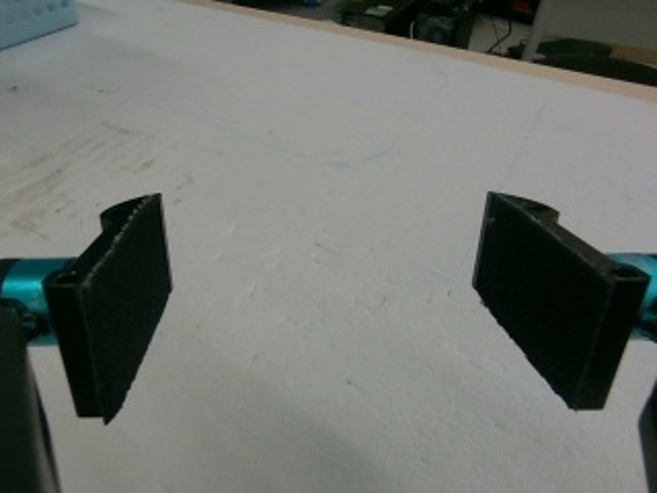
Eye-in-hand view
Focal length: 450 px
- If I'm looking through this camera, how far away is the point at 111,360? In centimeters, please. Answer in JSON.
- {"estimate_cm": 8.0}
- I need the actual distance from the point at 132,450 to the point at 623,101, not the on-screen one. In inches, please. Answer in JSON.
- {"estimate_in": 15.4}
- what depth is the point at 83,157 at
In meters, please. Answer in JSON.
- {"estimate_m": 0.273}
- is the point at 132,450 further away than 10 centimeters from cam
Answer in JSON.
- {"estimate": true}
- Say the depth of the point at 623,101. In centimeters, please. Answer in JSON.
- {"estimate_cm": 34.9}
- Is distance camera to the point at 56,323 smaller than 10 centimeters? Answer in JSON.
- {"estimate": true}
